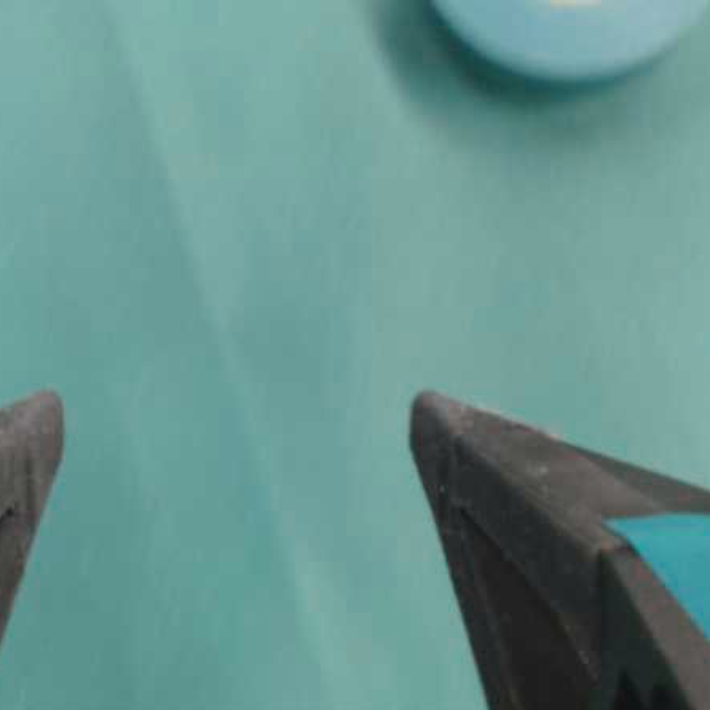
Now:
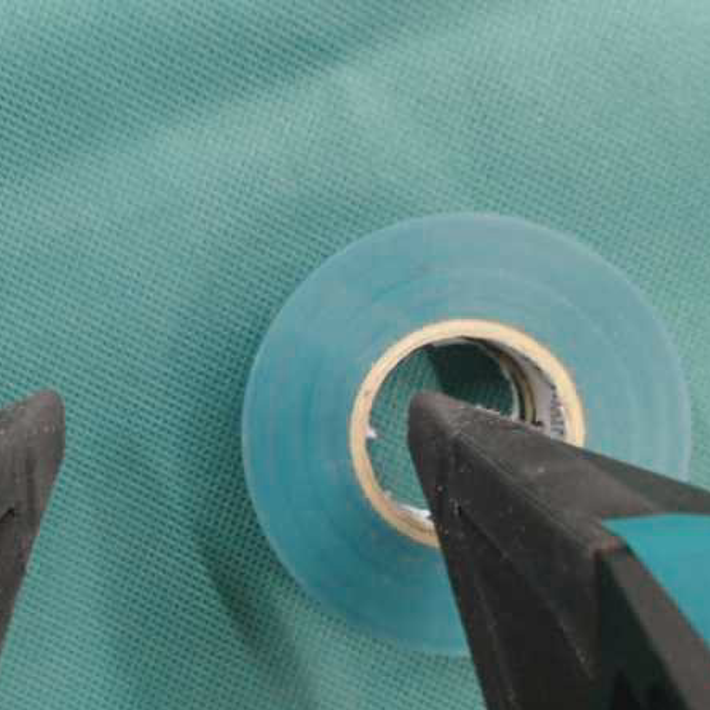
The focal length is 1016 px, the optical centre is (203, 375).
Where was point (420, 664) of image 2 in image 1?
[532, 136]
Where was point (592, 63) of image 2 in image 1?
out of view
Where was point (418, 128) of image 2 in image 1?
out of view
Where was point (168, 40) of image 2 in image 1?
out of view
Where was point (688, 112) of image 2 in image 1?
out of view
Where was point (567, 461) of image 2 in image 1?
on the gripper
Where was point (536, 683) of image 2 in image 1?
on the gripper
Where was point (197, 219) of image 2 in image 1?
out of view
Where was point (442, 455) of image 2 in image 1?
on the gripper
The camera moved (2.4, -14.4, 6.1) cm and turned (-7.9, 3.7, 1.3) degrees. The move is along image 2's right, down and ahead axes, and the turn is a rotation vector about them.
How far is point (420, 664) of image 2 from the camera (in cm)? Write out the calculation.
Match in image 1: (532, 136)
Lens distortion: small
With the camera's turn undone = (532, 136) rotated by (7.9, -3.7, -1.3) degrees = (466, -19)
Parallax in y = -19 − 664 = -683 px
Pixels from centre = -19 − 375 = -394 px
Depth = (focal length × move down − pixels from centre × move ahead) / parallax = (1016 × (-14.4) − (-394) × 6.1) / (-683) = (-14630.4 − (-2403.4)) / (-683) = -12227 / (-683) = 17.9 cm
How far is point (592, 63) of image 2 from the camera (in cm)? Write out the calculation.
Match in image 1: out of view, so can't triangulate
Depth by eye ≈ 17.3 cm
